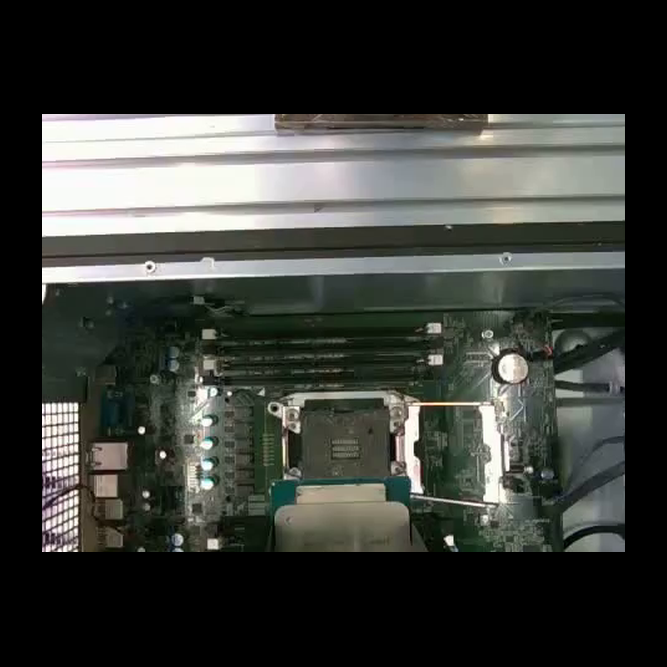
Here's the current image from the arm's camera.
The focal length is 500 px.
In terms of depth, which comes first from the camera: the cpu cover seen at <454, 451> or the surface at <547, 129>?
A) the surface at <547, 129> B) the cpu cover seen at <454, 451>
B
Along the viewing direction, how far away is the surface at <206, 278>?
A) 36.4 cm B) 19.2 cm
B
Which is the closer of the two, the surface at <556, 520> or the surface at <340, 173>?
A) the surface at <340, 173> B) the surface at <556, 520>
B
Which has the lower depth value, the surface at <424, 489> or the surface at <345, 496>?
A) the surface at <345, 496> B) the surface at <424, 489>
A
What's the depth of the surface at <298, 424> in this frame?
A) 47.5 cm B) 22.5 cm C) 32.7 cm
C
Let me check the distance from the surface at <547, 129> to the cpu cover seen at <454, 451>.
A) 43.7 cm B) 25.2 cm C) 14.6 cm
B
